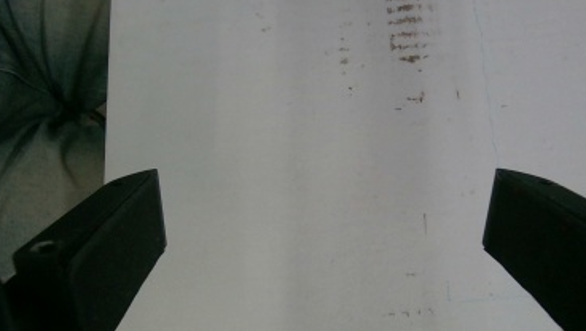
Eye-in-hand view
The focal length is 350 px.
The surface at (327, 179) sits twenty-six centimetres from the camera.
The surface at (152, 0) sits twenty-seven centimetres from the camera.
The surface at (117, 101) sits twenty-six centimetres from the camera.
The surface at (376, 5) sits twenty-eight centimetres from the camera.
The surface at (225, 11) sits twenty-eight centimetres from the camera.
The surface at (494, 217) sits nine centimetres from the camera.
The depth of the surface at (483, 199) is twenty-seven centimetres.
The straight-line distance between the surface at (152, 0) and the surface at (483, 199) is thirty centimetres.
